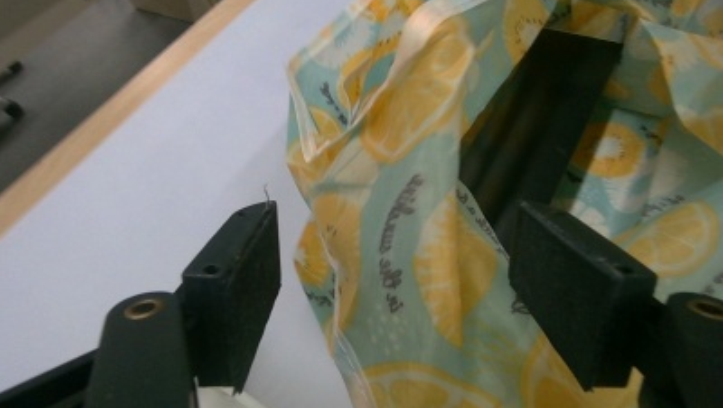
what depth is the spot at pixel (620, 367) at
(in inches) 2.8 inches
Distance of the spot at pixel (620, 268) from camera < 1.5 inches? nope
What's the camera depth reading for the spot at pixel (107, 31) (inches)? 68.5 inches
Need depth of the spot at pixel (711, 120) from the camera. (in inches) 7.5 inches
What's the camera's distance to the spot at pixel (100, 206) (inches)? 12.3 inches
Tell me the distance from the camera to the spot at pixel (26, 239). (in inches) 12.1 inches
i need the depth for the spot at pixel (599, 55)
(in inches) 9.0 inches
